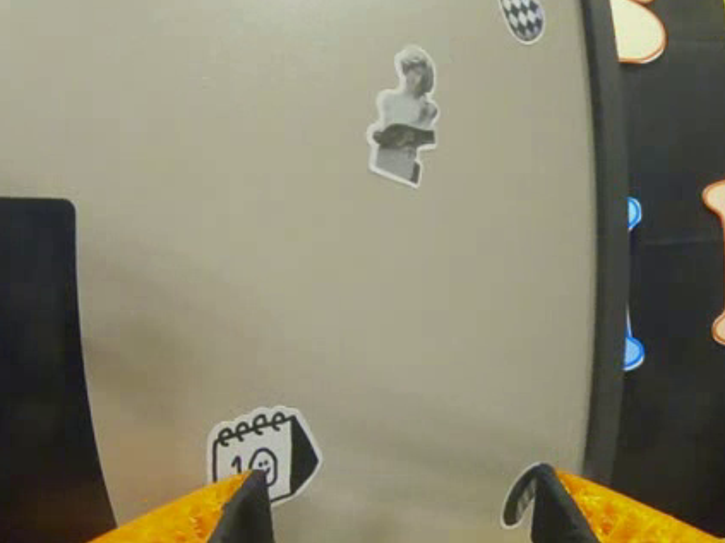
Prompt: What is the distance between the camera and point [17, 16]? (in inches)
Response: 4.4 in from the camera.

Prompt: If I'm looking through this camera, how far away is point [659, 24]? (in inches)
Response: Point [659, 24] sits about 31.3 in away.

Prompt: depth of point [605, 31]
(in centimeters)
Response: Somewhere near 31.1 cm.

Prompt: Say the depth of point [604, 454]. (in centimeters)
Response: I'd estimate 31.8 cm.

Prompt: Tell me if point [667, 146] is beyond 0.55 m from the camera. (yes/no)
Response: yes

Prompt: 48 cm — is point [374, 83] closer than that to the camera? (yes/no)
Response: yes

